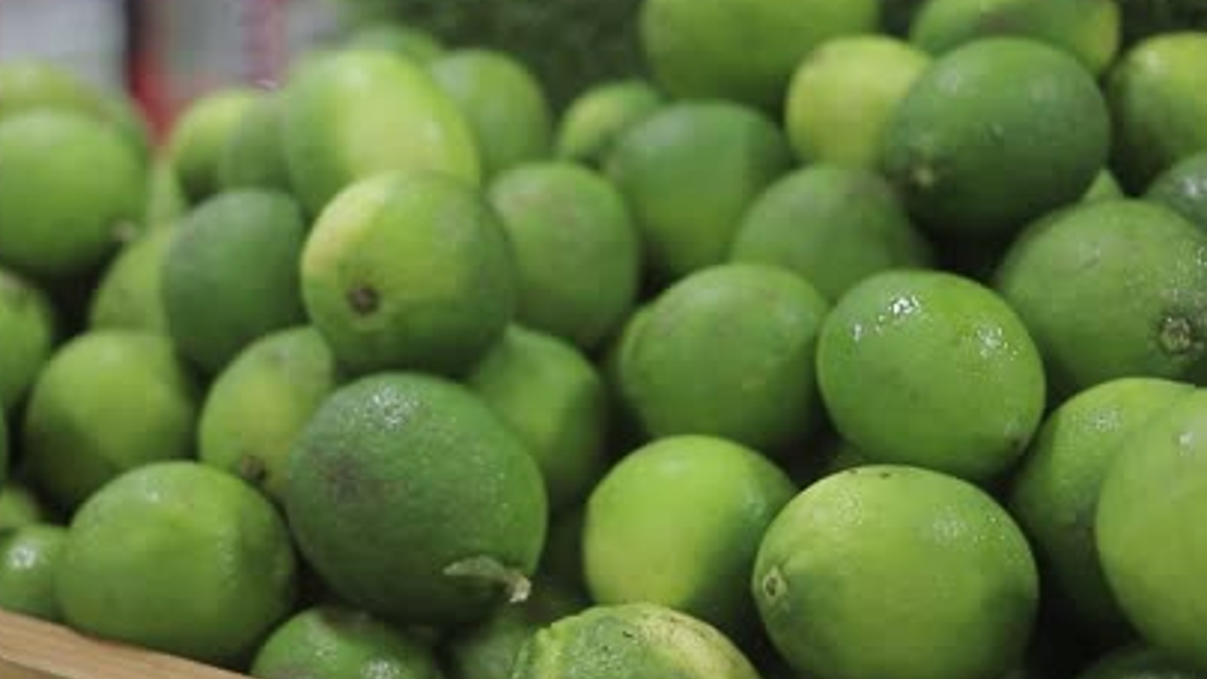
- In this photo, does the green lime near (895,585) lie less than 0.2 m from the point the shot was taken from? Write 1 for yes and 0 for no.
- 0
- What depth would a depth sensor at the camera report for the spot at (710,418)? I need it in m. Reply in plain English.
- In camera coordinates, the spot at (710,418) has a depth of 0.595 m.
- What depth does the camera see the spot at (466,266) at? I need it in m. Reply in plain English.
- Along the camera's viewing axis, the spot at (466,266) is 0.596 m out.
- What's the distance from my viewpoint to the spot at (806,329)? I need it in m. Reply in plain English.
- The distance between the lens and the spot at (806,329) is 0.593 m.
